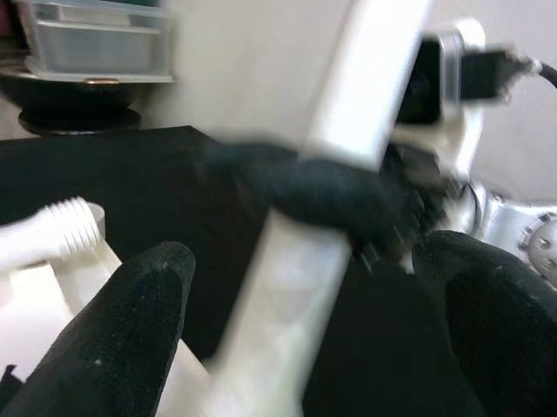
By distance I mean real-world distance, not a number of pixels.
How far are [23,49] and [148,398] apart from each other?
992mm

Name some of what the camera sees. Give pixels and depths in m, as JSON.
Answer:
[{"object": "blurred leg", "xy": [296, 286], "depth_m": 0.155}]

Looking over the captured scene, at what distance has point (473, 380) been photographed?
76mm

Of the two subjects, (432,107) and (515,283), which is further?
(432,107)

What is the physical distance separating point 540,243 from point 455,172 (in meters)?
0.084

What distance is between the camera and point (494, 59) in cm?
15.5

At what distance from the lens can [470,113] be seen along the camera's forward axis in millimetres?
177

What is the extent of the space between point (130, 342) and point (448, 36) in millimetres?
175

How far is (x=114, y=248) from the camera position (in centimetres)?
34.6

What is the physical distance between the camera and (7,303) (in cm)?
25.9

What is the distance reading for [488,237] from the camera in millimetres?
210

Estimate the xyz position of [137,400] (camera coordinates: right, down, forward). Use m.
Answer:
(-0.026, 0.035, 0.064)

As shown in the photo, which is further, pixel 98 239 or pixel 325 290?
pixel 98 239

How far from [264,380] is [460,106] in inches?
6.48

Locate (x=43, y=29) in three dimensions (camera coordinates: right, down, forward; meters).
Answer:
(-0.421, -0.315, 0.614)

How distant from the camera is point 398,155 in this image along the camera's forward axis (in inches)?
6.65

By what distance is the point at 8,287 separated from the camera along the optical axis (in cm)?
27.1
